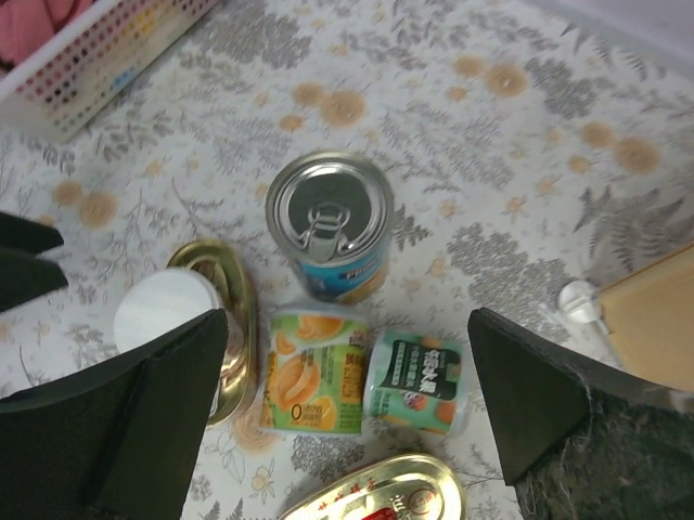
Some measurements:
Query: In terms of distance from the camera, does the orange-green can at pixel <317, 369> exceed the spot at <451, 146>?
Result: No
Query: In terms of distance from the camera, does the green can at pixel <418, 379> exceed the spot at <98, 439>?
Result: Yes
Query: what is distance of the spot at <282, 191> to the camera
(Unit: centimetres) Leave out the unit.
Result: 28.6
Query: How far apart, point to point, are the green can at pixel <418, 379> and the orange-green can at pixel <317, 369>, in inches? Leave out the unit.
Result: 2.7
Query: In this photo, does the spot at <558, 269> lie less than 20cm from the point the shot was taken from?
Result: No
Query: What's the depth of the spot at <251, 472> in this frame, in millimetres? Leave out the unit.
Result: 330
